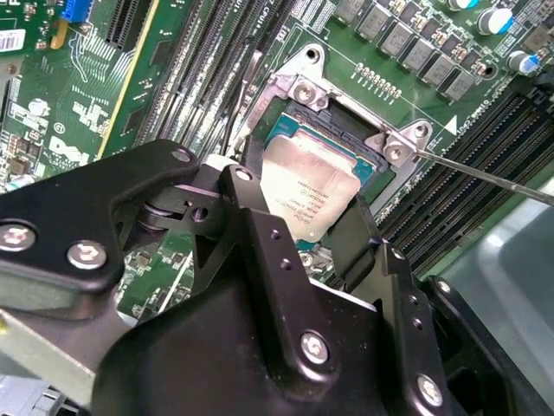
spatial distance the thin retention lever at (485,178) to point (239,239): 8.2 cm
distance from camera to point (479,187): 15.5 cm
camera distance difference the CPU socket at (299,86) vs the thin retention lever at (485,178): 2.5 cm
front-most of point (16,68), point (290,286): point (290,286)
true distance the CPU socket at (299,86) to point (479,187): 9.4 cm
